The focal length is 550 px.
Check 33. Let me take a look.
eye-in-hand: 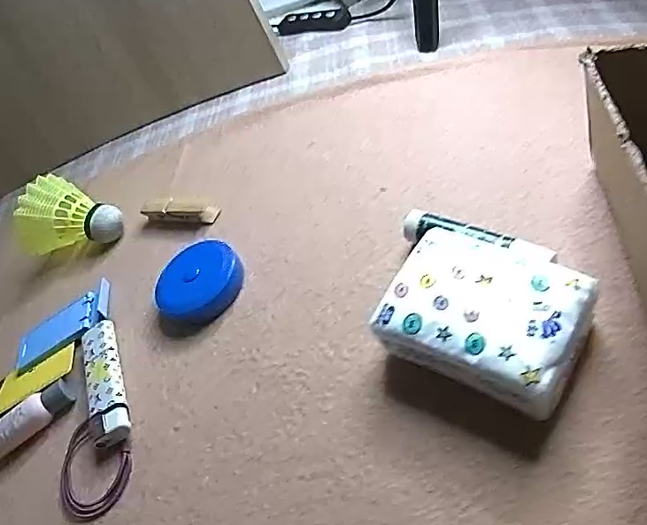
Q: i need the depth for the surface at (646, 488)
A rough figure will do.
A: 16 centimeters
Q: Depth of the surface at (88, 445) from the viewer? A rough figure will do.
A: 26 centimeters
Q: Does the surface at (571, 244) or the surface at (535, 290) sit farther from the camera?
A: the surface at (571, 244)
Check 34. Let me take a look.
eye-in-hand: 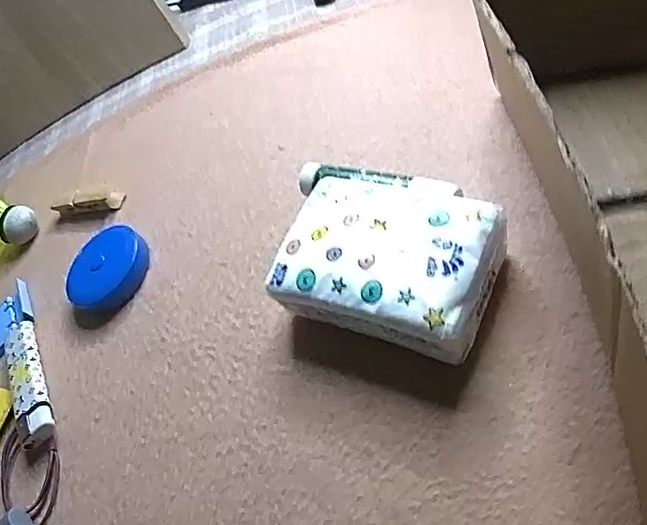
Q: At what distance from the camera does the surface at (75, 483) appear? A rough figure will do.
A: 22 centimeters
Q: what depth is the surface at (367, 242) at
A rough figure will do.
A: 19 centimeters
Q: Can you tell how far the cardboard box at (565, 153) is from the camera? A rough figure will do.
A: 14 centimeters
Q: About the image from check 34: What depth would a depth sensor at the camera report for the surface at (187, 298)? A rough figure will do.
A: 25 centimeters
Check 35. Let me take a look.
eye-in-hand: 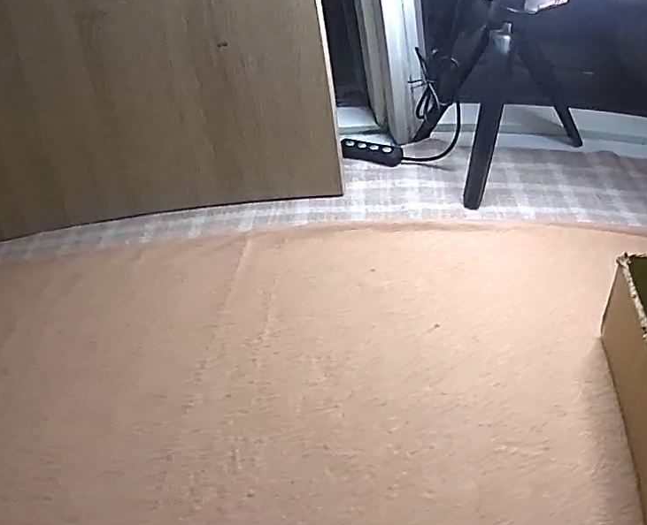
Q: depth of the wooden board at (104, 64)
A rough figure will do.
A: 47 centimeters
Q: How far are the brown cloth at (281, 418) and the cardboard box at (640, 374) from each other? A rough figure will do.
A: 22 centimeters
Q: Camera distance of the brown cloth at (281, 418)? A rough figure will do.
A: 33 centimeters
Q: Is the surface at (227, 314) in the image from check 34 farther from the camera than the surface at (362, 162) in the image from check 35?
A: no
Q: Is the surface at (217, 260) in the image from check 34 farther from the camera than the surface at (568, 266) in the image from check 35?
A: no
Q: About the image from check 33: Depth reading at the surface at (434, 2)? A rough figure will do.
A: 36 centimeters
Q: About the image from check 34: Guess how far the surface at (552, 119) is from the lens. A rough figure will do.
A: 14 centimeters
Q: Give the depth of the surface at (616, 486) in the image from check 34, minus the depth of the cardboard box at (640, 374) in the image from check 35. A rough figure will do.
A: -14 centimeters
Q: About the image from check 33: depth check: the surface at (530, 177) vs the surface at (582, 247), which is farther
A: the surface at (530, 177)
